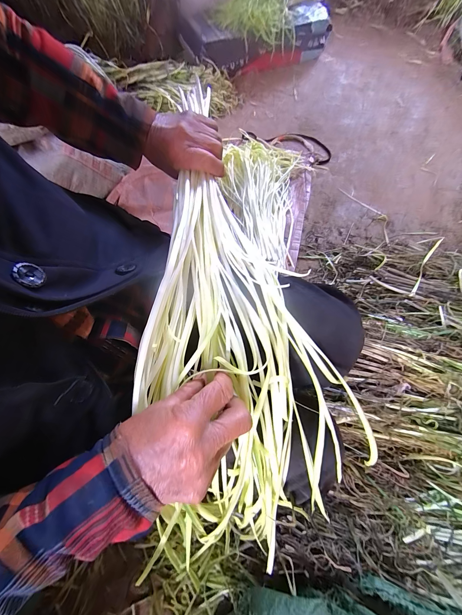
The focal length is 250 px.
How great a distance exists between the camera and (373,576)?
0.357 metres

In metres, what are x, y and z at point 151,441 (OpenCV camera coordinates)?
(-0.061, 0.100, 0.187)

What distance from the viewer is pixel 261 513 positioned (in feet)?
0.928

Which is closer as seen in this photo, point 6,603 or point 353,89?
point 6,603

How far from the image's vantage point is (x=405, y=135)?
1107mm

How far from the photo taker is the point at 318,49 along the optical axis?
1.308 meters

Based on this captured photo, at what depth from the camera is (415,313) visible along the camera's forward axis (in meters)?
0.610

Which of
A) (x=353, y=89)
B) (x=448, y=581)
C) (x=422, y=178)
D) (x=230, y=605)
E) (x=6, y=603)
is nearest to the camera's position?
(x=6, y=603)

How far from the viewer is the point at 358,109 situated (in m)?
1.199

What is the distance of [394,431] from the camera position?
44.1 cm

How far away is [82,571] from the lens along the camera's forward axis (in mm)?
522

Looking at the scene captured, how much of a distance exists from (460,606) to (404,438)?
197 mm

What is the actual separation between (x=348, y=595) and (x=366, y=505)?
11.3 centimetres

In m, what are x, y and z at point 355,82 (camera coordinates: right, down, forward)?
(0.614, -1.129, 1.263)

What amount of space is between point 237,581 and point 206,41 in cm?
195.9

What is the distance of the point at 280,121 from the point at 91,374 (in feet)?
4.373

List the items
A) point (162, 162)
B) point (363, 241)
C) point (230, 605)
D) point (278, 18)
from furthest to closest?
point (278, 18) > point (363, 241) > point (230, 605) > point (162, 162)

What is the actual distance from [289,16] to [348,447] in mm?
1784

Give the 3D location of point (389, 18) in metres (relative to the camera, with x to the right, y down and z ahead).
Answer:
(0.916, -1.691, 1.483)

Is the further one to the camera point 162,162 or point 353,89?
point 353,89

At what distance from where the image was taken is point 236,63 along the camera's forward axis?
1.189 m

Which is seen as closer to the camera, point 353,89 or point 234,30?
point 234,30

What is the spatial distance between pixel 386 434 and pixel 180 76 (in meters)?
1.443
